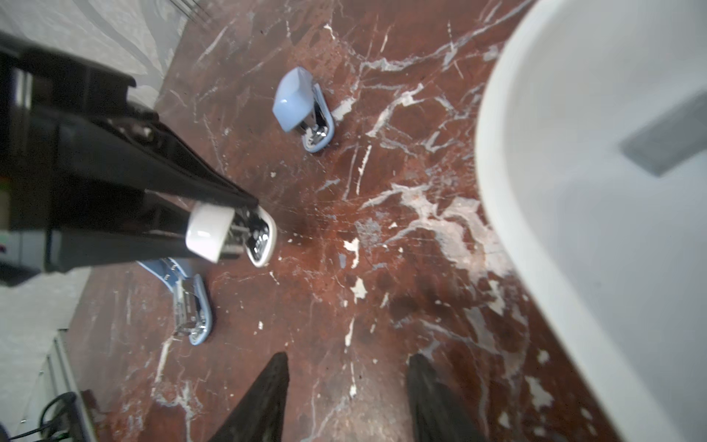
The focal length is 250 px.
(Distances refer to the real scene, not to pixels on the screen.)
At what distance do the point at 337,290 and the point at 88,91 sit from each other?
0.15 metres

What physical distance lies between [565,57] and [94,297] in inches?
24.03

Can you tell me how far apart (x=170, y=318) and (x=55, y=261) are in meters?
0.17

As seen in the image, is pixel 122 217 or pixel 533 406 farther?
pixel 122 217

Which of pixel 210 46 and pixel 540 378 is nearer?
pixel 540 378

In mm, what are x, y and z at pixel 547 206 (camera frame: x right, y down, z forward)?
(82, -6, 100)

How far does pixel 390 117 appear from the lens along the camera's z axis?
0.521 ft

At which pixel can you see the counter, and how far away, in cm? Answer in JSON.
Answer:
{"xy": [325, 237], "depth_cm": 16.4}

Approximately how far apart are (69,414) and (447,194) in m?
0.50

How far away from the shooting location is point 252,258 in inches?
5.65

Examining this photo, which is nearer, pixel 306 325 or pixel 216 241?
pixel 216 241

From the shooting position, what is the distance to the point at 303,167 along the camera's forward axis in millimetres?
196

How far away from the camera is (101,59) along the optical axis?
1.683 ft

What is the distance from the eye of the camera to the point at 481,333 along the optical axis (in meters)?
0.10

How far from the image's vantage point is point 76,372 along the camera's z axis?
1.218ft

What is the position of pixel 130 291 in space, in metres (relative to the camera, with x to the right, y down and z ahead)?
(-0.286, 0.086, 0.332)

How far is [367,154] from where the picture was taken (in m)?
0.16

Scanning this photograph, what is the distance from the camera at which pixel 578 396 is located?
0.270 feet
